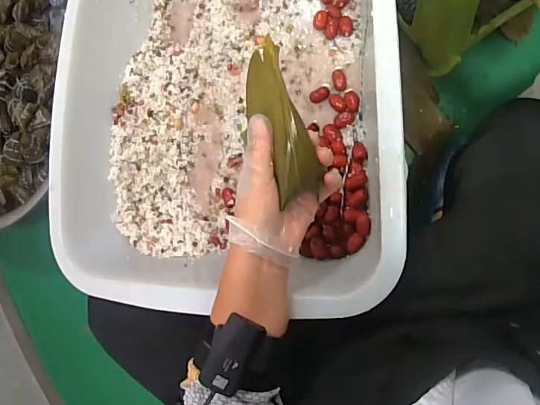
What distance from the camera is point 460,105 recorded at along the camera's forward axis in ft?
2.73

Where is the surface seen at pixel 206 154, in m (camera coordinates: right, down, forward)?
(-0.087, -0.064, 0.625)

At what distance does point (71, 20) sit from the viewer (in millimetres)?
513

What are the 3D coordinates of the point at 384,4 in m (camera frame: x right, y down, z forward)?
(0.106, -0.189, 0.399)

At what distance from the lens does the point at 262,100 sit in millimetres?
387

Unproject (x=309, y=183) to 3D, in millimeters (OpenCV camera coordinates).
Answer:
(35, -17, 405)

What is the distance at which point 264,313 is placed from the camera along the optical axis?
387 mm

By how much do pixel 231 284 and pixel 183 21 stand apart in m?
0.43

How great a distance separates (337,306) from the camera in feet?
1.38

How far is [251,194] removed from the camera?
15.07 inches

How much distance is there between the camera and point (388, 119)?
401 mm

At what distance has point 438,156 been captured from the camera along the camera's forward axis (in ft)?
2.69

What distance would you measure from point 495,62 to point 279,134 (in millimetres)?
658

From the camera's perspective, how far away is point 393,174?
402mm

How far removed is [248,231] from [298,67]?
0.958ft
